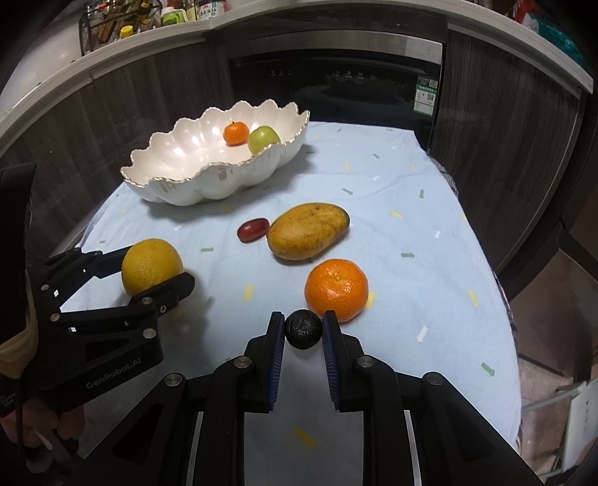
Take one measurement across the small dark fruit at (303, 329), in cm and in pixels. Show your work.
True span ≈ 2.1 cm
Edges: (303, 309), (303, 349)
Span in pixels = 349 - 309 = 40 px
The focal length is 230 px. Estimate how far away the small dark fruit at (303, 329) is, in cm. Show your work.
Depth = focal length * true span / span in pixels = 230 * 2.1 / 40 = 12.1 cm
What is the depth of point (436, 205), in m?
0.23
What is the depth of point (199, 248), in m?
0.22
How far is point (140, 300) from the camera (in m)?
0.11
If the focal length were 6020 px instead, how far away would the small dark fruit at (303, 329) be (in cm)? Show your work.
Depth = focal length * true span / span in pixels = 6020 * 2.1 / 40 = 316.1 cm
